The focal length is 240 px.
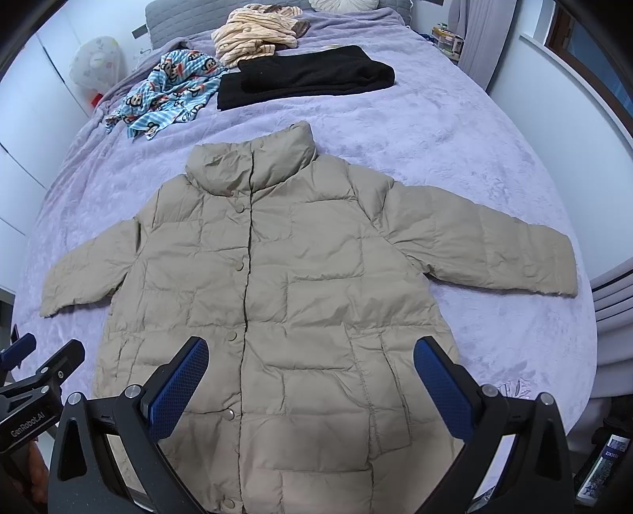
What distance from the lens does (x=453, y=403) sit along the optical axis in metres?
0.066

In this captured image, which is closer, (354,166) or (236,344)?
(236,344)

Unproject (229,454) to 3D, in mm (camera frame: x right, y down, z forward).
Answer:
(-95, 218, 215)

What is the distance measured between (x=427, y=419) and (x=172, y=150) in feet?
2.346

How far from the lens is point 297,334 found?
29.0cm

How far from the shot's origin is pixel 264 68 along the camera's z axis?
477 millimetres

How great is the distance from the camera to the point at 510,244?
30.9 cm

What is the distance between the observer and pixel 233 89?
1.660 ft

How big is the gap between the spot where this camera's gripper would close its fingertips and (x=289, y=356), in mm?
162

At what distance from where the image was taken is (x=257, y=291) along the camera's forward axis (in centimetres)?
32.4

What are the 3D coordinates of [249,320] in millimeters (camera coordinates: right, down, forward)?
(-81, 68, 312)

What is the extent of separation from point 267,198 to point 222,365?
26.3cm

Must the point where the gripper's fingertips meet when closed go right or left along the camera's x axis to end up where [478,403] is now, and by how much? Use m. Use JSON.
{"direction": "right", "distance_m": 0.054}

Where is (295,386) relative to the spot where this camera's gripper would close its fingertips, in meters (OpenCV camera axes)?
(-0.017, 0.098, 0.128)

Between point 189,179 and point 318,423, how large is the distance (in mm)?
440

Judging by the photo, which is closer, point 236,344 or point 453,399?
point 453,399

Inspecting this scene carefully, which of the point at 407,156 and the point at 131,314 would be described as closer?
the point at 131,314

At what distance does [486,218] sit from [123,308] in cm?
64.5

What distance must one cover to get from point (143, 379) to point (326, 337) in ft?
0.897

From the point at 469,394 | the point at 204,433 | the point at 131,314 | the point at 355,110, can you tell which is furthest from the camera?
the point at 355,110

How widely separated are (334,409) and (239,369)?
0.408 ft

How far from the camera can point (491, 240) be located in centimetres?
31.3

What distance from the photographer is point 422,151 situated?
405 millimetres

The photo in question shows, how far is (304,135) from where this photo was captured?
1.174ft

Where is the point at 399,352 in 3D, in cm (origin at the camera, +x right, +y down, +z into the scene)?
(10.7, 9.9, 26.5)

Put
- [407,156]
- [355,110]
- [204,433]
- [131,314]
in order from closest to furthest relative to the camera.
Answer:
1. [204,433]
2. [131,314]
3. [407,156]
4. [355,110]

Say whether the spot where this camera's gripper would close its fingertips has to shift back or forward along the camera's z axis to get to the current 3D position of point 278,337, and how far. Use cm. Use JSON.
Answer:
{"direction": "forward", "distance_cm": 16.3}
